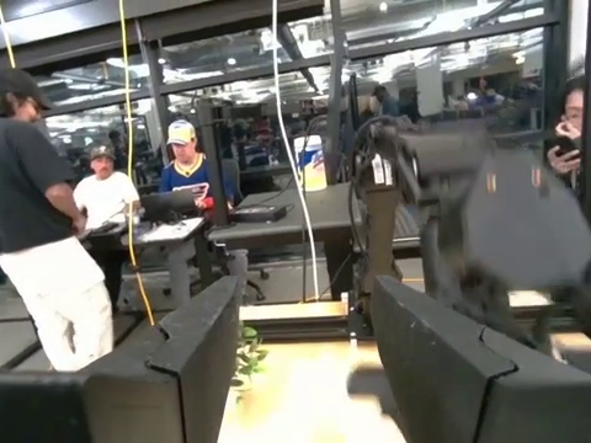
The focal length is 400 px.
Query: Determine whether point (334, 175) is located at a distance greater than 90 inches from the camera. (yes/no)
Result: No
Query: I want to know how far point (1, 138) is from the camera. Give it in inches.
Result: 56.4 inches
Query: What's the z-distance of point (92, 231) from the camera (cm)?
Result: 228.5 centimeters
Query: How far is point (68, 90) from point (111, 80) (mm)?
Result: 434 millimeters
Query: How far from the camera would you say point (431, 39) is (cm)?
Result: 345.9 centimeters
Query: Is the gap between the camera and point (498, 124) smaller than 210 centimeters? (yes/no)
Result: No
